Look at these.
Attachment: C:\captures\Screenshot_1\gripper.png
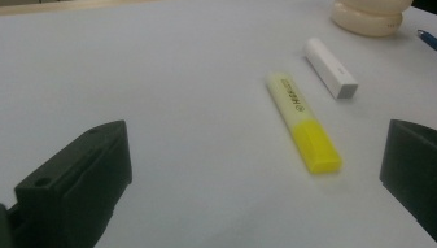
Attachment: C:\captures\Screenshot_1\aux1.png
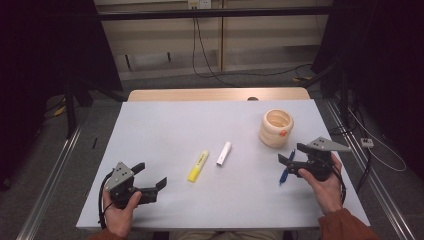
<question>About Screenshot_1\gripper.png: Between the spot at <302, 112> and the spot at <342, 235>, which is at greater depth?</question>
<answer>The spot at <302, 112></answer>
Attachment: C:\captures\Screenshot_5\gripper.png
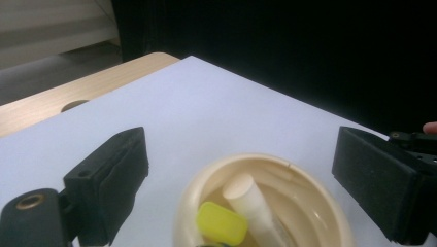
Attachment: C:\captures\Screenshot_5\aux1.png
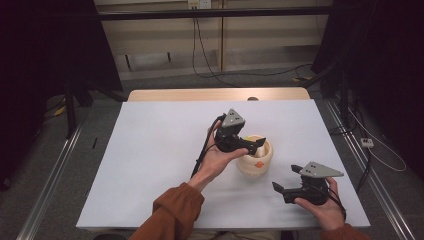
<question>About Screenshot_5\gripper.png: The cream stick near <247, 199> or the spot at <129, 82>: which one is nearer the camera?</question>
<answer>The cream stick near <247, 199></answer>
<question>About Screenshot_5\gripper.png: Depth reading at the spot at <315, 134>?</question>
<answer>33.6 cm</answer>
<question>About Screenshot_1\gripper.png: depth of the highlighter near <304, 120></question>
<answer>22.0 cm</answer>
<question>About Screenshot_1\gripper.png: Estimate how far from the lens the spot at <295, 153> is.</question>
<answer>21.3 cm</answer>
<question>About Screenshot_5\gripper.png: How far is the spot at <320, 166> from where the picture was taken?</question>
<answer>28.8 cm</answer>
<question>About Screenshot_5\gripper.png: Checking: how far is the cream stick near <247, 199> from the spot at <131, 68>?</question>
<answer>41.2 cm</answer>
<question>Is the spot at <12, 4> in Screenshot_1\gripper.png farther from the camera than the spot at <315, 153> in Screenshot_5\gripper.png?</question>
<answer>Yes</answer>
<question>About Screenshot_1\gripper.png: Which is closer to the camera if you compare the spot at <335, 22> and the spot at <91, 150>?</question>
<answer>The spot at <91, 150></answer>
